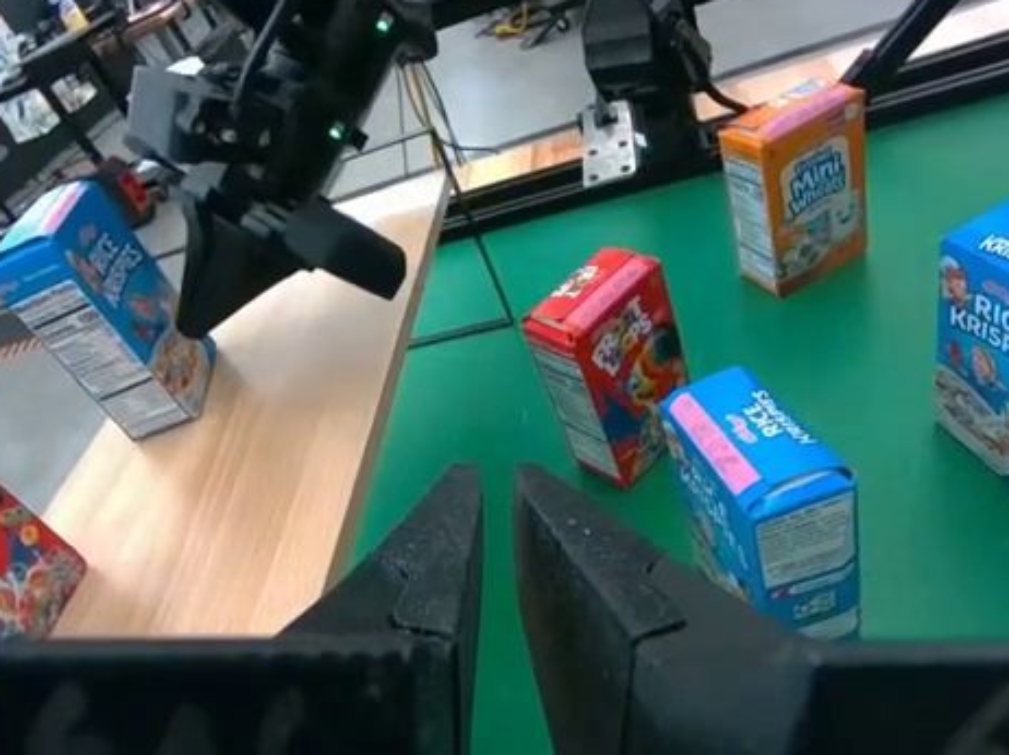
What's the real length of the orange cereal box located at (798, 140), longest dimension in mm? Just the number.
131
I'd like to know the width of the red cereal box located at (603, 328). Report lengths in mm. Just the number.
81
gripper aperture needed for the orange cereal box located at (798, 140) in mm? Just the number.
85
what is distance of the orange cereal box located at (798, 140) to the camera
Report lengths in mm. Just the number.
432
